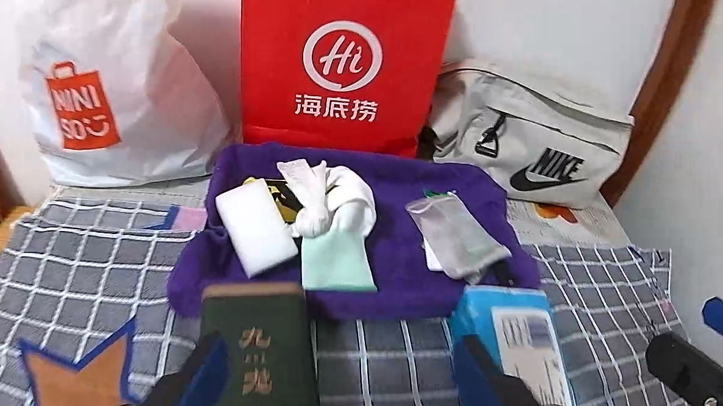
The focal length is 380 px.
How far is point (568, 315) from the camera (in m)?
0.362
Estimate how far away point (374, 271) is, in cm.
37.6
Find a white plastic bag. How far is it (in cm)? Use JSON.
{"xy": [124, 108], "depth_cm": 30.4}
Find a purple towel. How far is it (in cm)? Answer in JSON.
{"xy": [409, 290], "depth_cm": 34.3}
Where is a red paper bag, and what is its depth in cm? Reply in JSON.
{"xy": [345, 34], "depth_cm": 35.4}
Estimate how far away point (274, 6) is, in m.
0.328
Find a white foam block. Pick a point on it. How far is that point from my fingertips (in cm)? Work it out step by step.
Where the fingertips would meet: pixel (339, 339), depth: about 13.1 cm
White foam block: pixel (263, 243), depth: about 32.7 cm
Forward = object depth - fingertip depth = 32.7 - 13.1 = 19.6 cm
Right of the fingertips: about -6.8 cm
Down from the fingertips: about -3.3 cm
Distance = sqrt(forward^2 + right^2 + down^2) = sqrt(19.6^2 + (-6.8)^2 + (-3.3)^2) = 21.0 cm
